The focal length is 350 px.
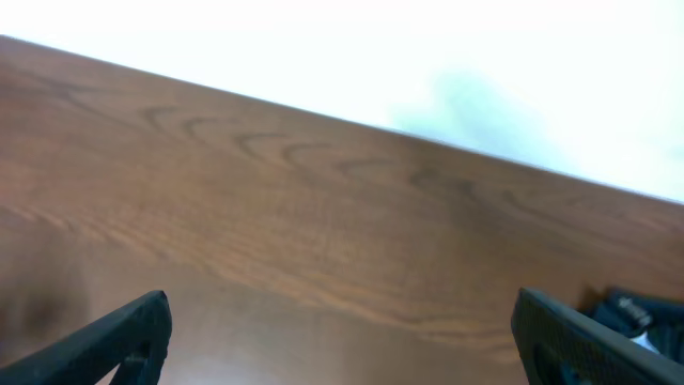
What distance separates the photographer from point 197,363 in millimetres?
493

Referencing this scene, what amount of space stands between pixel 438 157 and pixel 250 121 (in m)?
0.37

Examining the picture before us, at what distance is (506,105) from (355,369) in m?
0.46

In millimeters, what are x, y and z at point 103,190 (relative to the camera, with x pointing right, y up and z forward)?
(-414, 0, 605)

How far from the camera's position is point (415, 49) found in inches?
19.74

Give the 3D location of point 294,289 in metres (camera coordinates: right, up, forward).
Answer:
(-0.069, -0.154, 0.542)

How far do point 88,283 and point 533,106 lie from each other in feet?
2.43

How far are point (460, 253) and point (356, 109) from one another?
315 millimetres

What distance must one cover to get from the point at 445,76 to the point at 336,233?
0.991ft

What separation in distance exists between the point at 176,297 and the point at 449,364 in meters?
0.42

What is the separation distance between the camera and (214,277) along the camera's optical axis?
0.55m

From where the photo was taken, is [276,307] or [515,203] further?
[515,203]

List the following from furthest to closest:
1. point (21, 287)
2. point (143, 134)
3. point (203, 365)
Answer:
point (143, 134) → point (21, 287) → point (203, 365)

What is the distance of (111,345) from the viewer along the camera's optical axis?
7.4cm

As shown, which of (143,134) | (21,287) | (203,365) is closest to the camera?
(203,365)

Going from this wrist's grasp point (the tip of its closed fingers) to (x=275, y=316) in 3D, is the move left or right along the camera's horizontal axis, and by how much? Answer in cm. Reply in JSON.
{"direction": "left", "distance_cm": 9.6}

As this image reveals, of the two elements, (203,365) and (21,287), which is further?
(21,287)

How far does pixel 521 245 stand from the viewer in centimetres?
58.3

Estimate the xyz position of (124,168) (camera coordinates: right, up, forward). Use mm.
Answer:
(-389, 40, 625)

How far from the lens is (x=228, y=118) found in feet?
2.23

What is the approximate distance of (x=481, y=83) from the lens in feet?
1.70

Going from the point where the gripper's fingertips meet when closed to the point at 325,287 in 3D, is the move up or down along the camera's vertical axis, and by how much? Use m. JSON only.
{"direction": "down", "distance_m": 0.117}

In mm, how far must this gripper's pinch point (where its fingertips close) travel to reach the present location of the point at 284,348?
461

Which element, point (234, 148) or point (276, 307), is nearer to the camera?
point (276, 307)

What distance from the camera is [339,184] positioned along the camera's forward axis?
624 mm

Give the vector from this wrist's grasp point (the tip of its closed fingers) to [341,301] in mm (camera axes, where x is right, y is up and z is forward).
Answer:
(5, -136, 442)

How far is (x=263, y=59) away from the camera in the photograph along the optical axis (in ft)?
1.99
